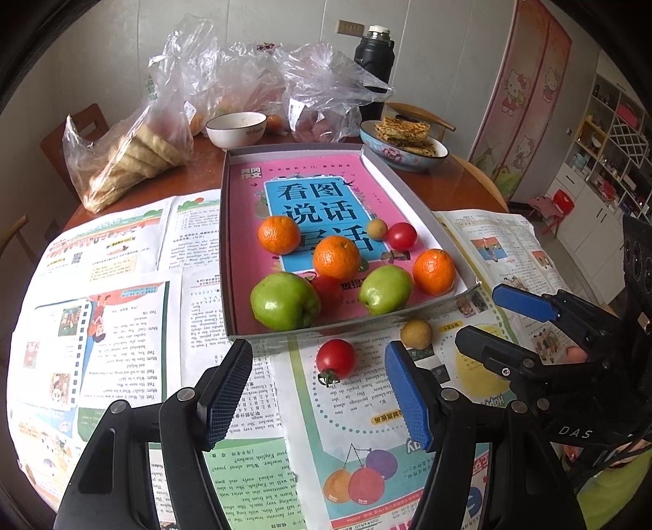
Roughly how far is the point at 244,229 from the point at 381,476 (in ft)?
0.854

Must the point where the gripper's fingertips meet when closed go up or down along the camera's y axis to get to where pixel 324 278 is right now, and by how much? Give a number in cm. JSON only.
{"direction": "up", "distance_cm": 3.5}

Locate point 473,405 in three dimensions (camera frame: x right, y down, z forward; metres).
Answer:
(0.051, 0.042, 0.065)

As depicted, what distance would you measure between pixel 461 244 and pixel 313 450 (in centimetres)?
30.0

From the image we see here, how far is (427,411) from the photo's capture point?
6.8cm

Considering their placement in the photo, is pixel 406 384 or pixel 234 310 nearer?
pixel 406 384

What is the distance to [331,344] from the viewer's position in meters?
0.174

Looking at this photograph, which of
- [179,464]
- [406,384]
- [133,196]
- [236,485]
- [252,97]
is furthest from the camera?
[252,97]

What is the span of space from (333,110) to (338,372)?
41.7 centimetres

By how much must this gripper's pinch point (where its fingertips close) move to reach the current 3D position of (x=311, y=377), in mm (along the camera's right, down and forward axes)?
(-7, 40, 50)

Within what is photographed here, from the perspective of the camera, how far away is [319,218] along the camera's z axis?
11.03 inches

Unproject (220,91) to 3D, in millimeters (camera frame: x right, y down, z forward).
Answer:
(-192, -358, 354)

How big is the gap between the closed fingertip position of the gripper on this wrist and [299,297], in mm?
42

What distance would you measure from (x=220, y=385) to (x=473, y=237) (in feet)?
1.220

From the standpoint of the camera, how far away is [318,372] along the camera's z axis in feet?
0.603

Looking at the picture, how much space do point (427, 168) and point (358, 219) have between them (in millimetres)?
238

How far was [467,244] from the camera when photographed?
1.001ft

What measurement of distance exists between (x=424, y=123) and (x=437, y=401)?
1.762ft

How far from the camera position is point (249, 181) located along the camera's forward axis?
321 mm

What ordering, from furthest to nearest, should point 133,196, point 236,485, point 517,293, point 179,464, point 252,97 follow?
1. point 252,97
2. point 133,196
3. point 517,293
4. point 236,485
5. point 179,464

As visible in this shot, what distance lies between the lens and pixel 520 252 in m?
0.324

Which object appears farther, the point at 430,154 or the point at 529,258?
the point at 430,154

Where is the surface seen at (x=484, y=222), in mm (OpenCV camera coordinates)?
(266, -91, 341)

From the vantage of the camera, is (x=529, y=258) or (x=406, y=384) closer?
(x=406, y=384)

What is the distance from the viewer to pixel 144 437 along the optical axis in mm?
56

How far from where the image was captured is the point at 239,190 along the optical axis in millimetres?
304

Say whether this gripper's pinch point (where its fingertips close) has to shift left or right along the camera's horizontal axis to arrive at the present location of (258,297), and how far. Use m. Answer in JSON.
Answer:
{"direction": "left", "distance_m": 0.042}
